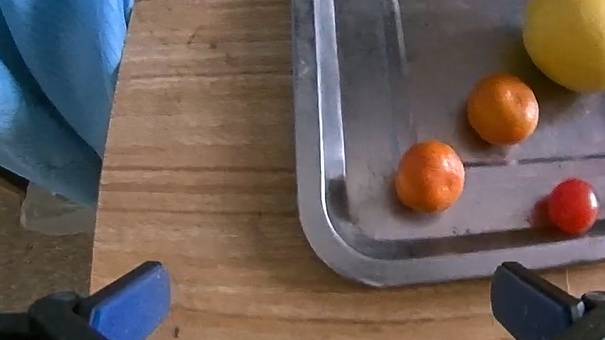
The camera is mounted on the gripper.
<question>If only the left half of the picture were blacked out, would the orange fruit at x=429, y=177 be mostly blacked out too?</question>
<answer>no</answer>
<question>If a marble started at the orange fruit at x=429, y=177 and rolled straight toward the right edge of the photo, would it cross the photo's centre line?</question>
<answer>no</answer>
